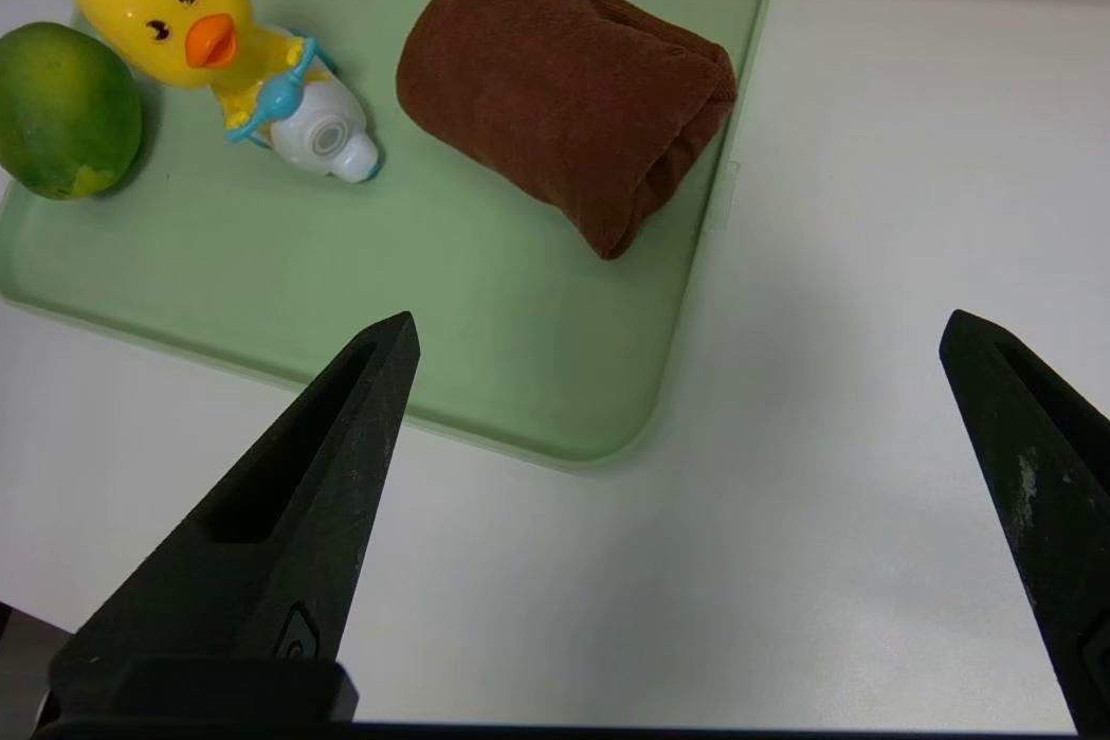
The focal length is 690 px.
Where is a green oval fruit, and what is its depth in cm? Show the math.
Pixel: (59, 103)
Endpoints: (59, 24), (59, 198)
Span in pixels = 198 - 24 = 174 px
Actual span: about 8.1 cm
Distance = focal length * actual span / span in pixels = 690 * 8.1 / 174 = 32.1 cm
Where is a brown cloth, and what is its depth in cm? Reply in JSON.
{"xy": [572, 90], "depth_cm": 24.0}
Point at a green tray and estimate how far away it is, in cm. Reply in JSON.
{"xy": [238, 259], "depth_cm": 33.8}
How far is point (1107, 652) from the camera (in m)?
0.074
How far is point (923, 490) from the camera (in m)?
0.250
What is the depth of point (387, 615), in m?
0.290
